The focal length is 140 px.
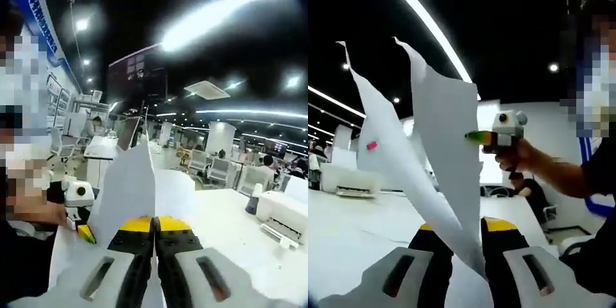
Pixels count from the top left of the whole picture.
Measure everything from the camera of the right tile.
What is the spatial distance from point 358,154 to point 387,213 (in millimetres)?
759

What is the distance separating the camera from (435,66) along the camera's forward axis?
2253mm

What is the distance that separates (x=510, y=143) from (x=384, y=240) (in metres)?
0.341

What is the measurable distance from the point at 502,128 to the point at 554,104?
2.858m

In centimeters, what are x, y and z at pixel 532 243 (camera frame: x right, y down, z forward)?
(16.2, 20.8, 23.1)

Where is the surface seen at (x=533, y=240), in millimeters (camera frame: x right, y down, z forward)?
(173, 212, 245)

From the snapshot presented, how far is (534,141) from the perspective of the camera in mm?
2295

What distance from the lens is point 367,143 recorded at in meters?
0.963

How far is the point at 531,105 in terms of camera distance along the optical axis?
97.20 inches

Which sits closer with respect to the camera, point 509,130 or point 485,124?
point 509,130

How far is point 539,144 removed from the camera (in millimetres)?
2247

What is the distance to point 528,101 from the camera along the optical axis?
251.7cm

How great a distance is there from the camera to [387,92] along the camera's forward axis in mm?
2890

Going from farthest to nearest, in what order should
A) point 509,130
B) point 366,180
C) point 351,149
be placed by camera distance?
point 351,149
point 366,180
point 509,130

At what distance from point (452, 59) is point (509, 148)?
1872 millimetres

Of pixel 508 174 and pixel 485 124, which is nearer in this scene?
pixel 508 174

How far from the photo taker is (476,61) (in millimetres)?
2066
